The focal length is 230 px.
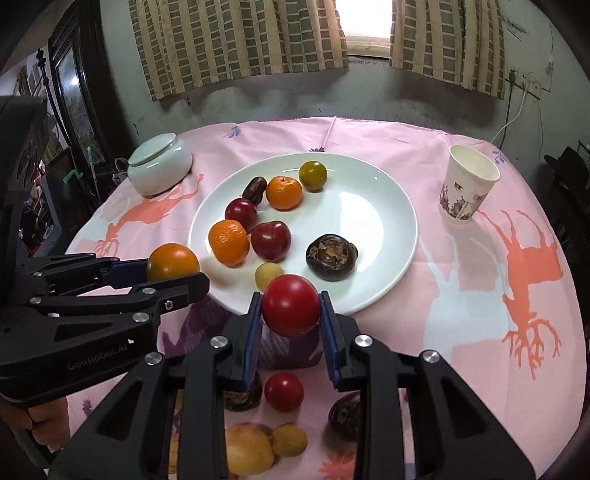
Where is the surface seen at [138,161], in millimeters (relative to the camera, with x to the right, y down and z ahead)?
(-276, -143, 322)

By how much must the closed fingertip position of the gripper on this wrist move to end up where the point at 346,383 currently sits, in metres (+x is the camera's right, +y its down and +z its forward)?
(0.016, 0.010, -0.067)

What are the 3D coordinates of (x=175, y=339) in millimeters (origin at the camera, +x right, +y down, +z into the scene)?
(-119, 99, 194)

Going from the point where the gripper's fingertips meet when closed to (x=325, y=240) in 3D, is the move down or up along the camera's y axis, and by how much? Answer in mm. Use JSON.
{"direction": "up", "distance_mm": 37}

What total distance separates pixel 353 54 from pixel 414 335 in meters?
0.906

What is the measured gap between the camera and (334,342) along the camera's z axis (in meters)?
0.077

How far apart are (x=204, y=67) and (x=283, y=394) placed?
3.616 feet

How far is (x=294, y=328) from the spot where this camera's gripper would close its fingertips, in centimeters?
2.6

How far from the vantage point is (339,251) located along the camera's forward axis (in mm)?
202

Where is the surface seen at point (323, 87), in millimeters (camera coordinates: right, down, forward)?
(124, -615, 754)

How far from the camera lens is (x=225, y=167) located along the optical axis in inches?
14.72

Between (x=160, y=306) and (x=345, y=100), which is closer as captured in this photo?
(x=160, y=306)

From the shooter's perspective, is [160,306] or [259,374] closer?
[160,306]

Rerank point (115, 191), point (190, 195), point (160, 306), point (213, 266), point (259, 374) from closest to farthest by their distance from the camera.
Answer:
point (160, 306) < point (259, 374) < point (213, 266) < point (190, 195) < point (115, 191)

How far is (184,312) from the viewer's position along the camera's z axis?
212mm

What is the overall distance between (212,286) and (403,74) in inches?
36.92

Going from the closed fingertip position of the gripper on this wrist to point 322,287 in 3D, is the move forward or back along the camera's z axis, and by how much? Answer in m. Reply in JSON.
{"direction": "forward", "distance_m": 0.080}

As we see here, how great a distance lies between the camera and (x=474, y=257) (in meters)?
0.199

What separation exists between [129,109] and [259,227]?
1.419 metres

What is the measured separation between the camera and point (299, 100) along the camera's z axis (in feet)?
2.691

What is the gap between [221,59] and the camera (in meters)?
0.687

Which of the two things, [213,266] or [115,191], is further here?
[115,191]

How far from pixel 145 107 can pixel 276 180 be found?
125.3 cm

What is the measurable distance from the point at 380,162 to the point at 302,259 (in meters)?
0.214

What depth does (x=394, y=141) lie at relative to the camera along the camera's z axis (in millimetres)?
362

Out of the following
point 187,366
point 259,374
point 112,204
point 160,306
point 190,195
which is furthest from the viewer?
point 112,204

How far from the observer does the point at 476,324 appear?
0.505 ft
